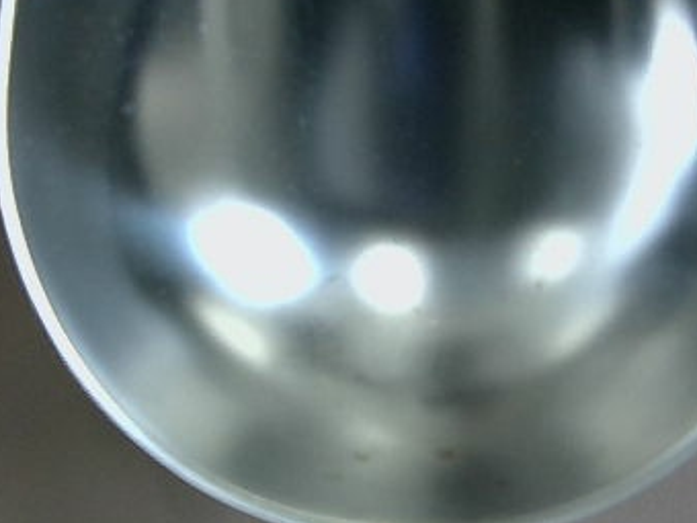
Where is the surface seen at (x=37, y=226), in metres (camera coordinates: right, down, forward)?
(-0.036, -0.004, 0.110)

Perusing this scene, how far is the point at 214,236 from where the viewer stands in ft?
0.42

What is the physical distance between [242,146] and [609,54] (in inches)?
2.04

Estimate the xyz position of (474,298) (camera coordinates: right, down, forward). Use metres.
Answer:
(0.018, 0.005, 0.132)

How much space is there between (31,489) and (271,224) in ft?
0.24

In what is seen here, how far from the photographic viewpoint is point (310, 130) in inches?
5.32

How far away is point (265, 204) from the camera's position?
0.13 meters

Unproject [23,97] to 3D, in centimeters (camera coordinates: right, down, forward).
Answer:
(-3.8, -1.9, 11.0)

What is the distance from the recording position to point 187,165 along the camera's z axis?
0.424 ft

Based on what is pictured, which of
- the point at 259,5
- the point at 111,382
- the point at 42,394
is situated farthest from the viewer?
the point at 42,394

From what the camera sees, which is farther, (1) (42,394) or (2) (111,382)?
(1) (42,394)

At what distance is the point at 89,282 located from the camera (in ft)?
0.37

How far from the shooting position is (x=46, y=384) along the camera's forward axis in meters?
0.16

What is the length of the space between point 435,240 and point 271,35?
3.7cm

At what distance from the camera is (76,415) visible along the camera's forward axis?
163mm

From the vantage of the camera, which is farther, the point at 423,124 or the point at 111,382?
the point at 423,124

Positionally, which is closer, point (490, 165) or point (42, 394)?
point (490, 165)

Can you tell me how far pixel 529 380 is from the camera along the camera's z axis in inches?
4.92

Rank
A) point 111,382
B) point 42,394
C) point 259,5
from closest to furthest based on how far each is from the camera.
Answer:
1. point 111,382
2. point 259,5
3. point 42,394

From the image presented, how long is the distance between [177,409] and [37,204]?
29mm

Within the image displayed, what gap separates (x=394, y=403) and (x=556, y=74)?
0.163 ft

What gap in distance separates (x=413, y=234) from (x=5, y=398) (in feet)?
0.26

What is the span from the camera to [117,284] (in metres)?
0.12
